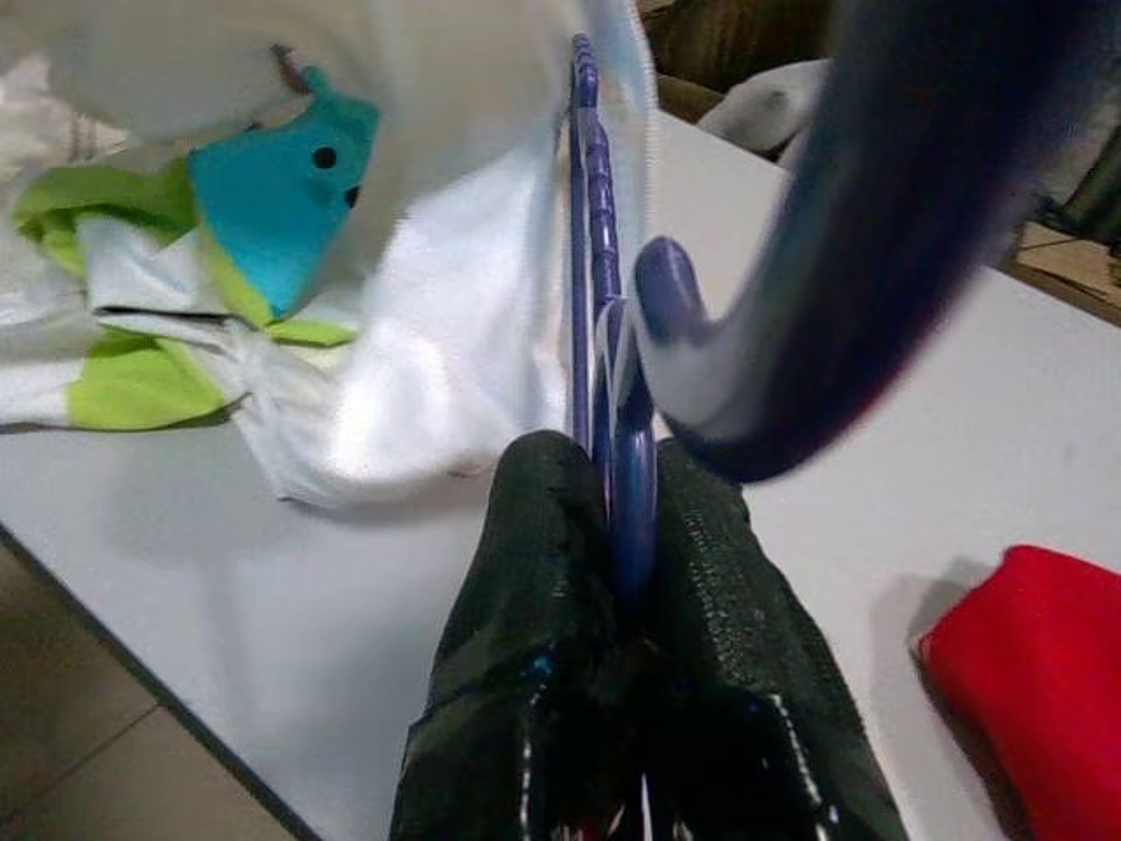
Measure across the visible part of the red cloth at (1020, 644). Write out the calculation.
Actual size ~ 9.9 cm
Endpoints: (1020, 547), (1020, 796)
Apparent size = 796 - 547 = 249 px
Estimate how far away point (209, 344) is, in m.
0.27
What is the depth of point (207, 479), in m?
0.26
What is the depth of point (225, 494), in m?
0.26
